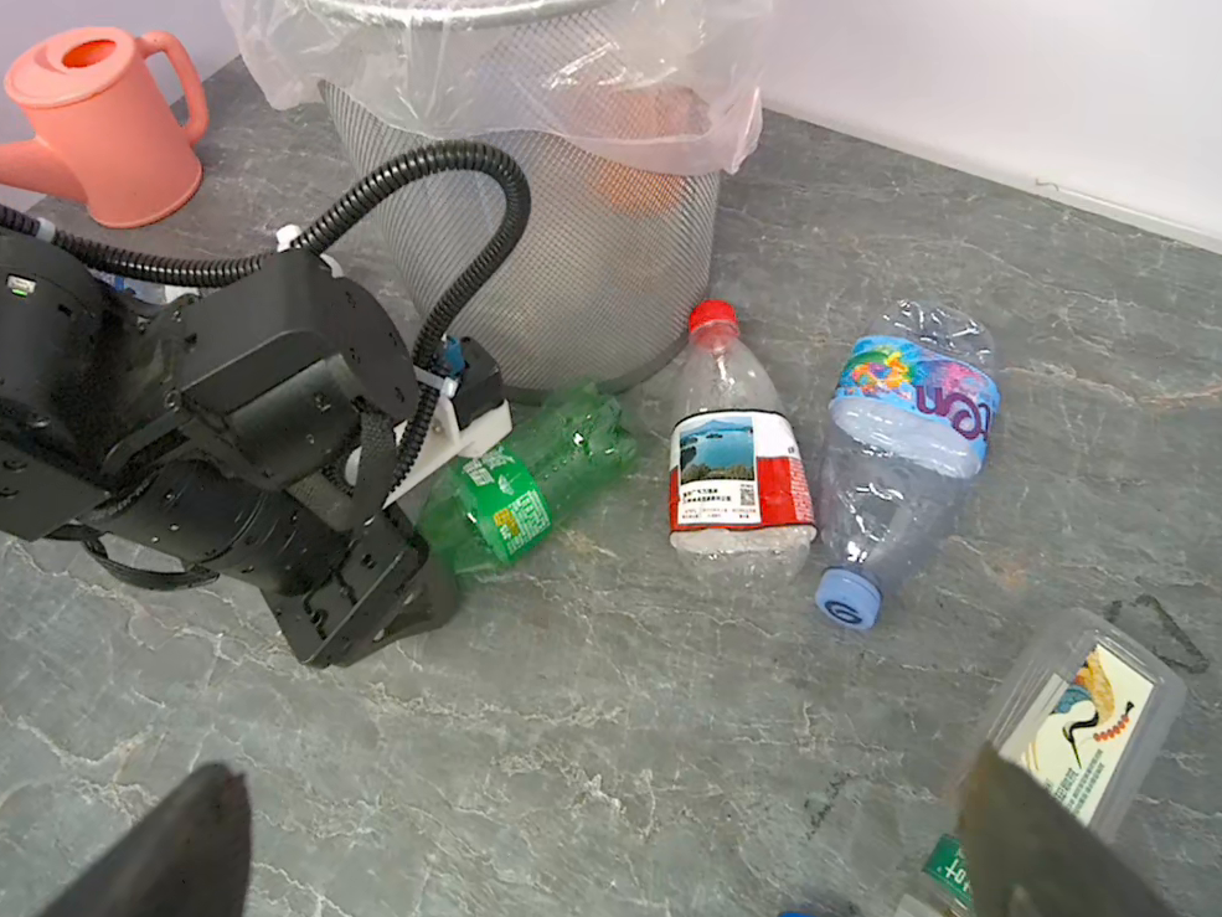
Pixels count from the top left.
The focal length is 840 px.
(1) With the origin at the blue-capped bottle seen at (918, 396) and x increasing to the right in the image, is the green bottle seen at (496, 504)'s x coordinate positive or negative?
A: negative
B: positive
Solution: A
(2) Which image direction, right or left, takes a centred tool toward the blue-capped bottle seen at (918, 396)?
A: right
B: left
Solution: A
